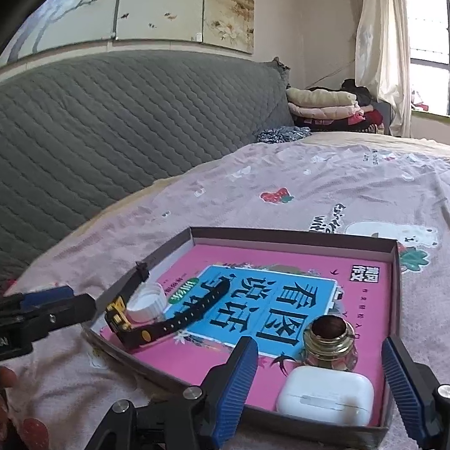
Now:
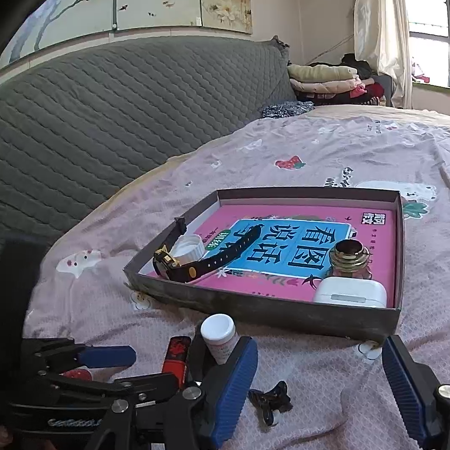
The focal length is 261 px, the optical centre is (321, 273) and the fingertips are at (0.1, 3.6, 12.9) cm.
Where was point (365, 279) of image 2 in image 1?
[348, 371]
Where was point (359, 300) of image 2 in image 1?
[336, 407]
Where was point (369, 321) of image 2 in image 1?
[347, 436]
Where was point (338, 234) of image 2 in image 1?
[321, 296]
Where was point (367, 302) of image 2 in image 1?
[346, 410]
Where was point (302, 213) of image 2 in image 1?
[282, 262]
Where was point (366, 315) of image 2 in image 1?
[343, 431]
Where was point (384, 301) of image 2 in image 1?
[369, 407]
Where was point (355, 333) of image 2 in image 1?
[330, 441]
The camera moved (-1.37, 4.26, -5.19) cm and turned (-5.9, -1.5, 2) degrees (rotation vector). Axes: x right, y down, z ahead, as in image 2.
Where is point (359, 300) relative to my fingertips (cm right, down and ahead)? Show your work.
Match in image 1: (336, 407)
Lens distortion: too large to triangulate
Depth by eye ~ 19.8 cm
Right of the camera = (x - centre x) * depth / focal length = (359 - 321) * 19.8 / 261 = 2.9 cm
Down from the camera = (y - centre y) * depth / focal length = (300 - 273) * 19.8 / 261 = 2.0 cm
Offset = (right, down, depth) - fingertips = (2.9, 2.0, 19.8) - (0.1, 3.6, 12.9) = (2.8, -1.6, 6.9) cm
Between the fingers? no
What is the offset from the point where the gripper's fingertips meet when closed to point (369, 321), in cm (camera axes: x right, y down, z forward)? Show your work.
Match in image 1: (347, 436)
Lens distortion: too large to triangulate
Depth by eye ~ 18.7 cm
Right of the camera = (x - centre x) * depth / focal length = (369 - 321) * 18.7 / 261 = 3.4 cm
Down from the camera = (y - centre y) * depth / focal length = (321 - 273) * 18.7 / 261 = 3.4 cm
Offset = (right, down, depth) - fingertips = (3.4, 3.4, 18.7) - (0.1, 3.6, 12.9) = (3.3, -0.2, 5.8) cm
Between the fingers? no
